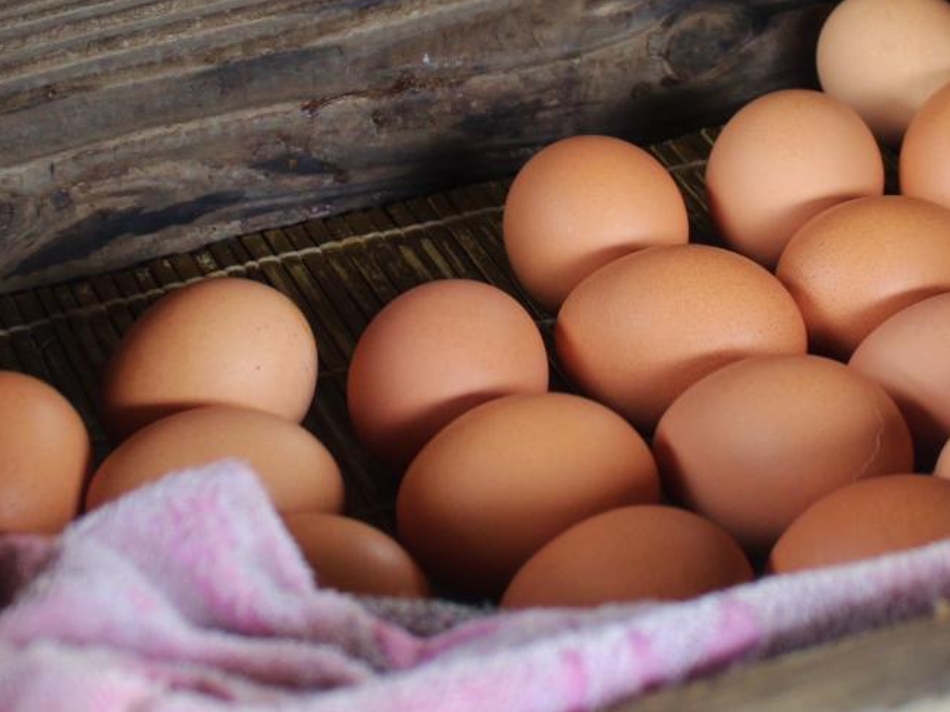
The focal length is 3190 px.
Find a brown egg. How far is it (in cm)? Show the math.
Pixel: (517, 485)
Endpoints: (401, 538), (635, 432)
Size in the image = sqrt((635 - 401)**2 + (538 - 432)**2) = 257 px
Actual size ~ 5.6 cm
Distance = focal length * actual size / size in the image = 3190 * 5.6 / 257 = 69.5 cm
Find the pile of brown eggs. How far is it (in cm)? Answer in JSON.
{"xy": [714, 351], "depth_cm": 73.7}
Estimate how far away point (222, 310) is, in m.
0.75
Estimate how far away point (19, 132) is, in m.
0.78
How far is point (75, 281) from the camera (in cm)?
80.7
